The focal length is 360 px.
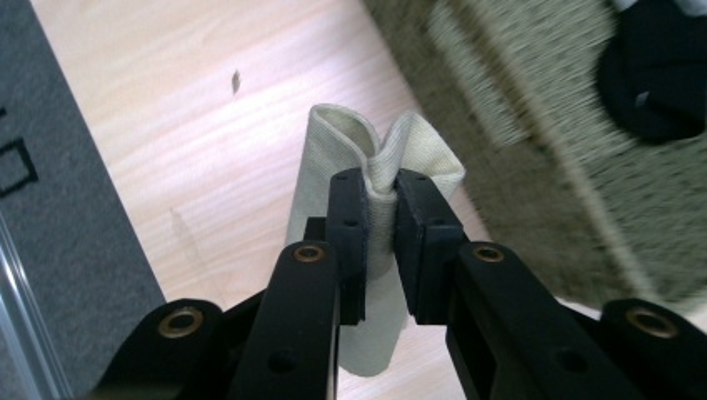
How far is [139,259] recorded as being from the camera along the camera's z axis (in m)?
0.871

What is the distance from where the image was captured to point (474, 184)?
23.7 centimetres

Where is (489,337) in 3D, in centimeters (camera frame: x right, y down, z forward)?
(2.3, 2.4, 6.2)

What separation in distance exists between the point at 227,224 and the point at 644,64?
312mm

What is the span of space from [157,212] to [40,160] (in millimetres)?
902

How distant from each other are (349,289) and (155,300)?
36.99 inches

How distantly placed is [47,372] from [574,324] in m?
1.168

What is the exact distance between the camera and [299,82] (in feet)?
0.867

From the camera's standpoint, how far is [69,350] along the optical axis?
0.863 m

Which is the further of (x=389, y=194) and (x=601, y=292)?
(x=601, y=292)

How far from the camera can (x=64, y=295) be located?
87.0cm

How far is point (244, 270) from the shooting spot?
10.03 inches

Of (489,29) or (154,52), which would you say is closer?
(489,29)

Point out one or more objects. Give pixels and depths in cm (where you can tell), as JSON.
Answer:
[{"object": "grey floor", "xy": [57, 167], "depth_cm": 88.8}, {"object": "sock", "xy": [317, 165]}]

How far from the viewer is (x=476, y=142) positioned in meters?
0.207

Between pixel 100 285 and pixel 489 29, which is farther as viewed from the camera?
pixel 100 285

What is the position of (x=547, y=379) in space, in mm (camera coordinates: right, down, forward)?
(26, 24, 48)

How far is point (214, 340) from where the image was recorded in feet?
0.191
